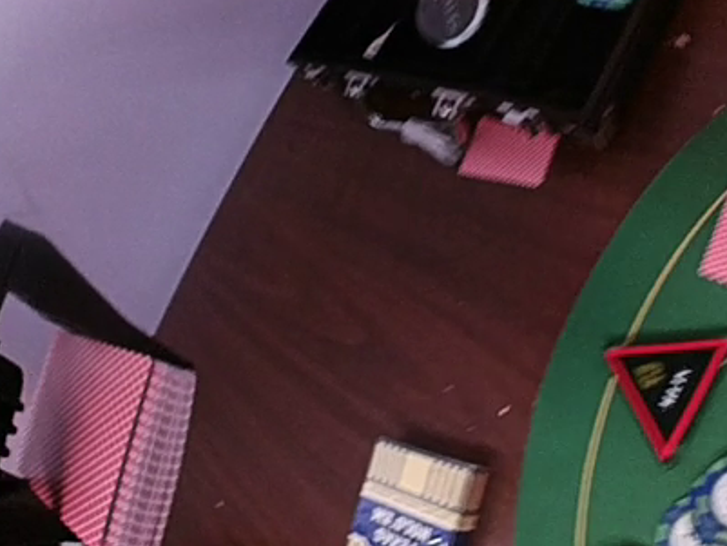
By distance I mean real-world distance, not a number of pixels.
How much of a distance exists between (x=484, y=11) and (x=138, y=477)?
1.180 ft

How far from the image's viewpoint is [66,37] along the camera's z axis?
1.592ft

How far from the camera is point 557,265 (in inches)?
12.75

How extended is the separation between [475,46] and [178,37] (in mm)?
305

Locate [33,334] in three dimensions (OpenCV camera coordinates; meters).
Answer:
(-0.338, 0.062, 0.568)

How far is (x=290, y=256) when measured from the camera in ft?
1.572

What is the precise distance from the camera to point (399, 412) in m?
0.362

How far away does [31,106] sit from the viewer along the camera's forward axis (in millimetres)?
492

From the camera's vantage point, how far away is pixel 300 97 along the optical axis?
0.551 metres

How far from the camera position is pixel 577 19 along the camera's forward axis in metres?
0.330

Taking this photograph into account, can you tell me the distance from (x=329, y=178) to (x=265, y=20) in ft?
0.736

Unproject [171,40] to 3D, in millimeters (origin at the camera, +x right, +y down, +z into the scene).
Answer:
(-184, -222, 543)

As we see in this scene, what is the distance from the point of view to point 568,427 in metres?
0.287

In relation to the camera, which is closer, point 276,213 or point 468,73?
point 468,73

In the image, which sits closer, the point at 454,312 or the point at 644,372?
the point at 644,372

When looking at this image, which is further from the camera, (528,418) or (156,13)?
(156,13)

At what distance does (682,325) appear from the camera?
264 millimetres

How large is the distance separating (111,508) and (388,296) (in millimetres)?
259

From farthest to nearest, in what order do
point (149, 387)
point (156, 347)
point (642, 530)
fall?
point (642, 530) > point (156, 347) > point (149, 387)

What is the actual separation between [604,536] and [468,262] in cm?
17.7

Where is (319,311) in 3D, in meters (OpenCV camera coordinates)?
(-0.031, 0.027, 0.437)

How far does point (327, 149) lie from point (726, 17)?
12.49 inches

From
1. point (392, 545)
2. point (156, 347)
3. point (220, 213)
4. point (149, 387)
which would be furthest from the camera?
point (220, 213)
